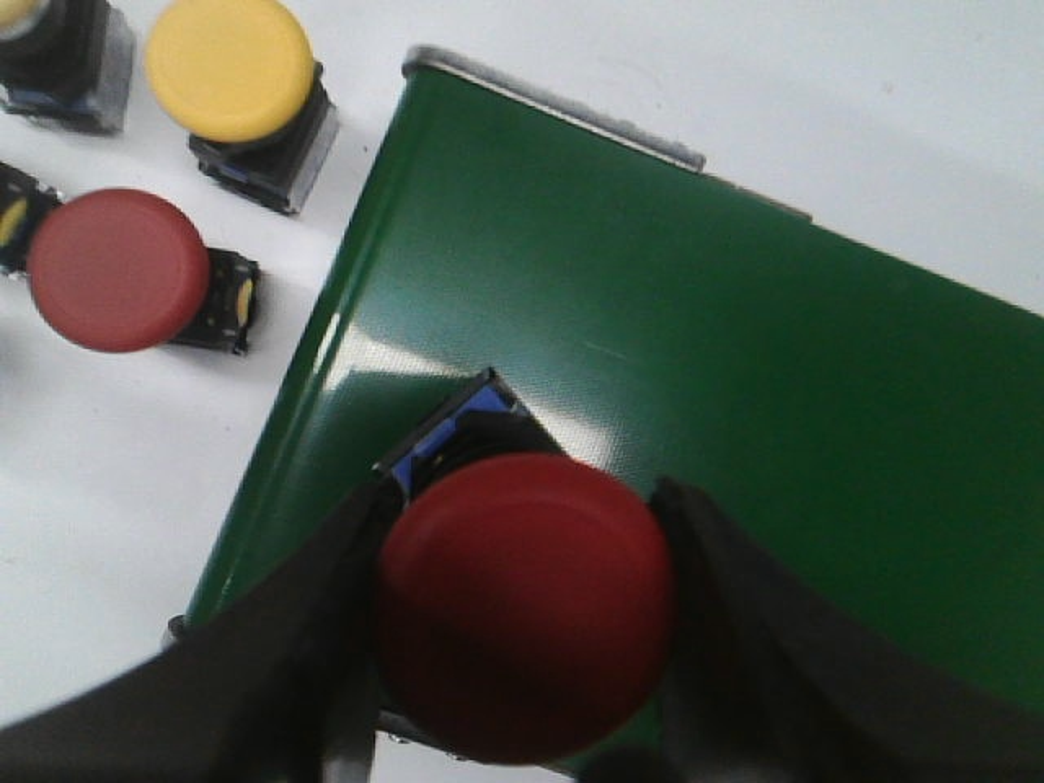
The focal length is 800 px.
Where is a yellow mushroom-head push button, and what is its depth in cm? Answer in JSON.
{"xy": [234, 69], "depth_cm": 18.8}
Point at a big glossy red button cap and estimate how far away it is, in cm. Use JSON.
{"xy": [527, 575], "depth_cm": 9.8}
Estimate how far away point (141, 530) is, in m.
0.249
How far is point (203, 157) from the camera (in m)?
0.226
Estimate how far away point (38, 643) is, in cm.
24.3
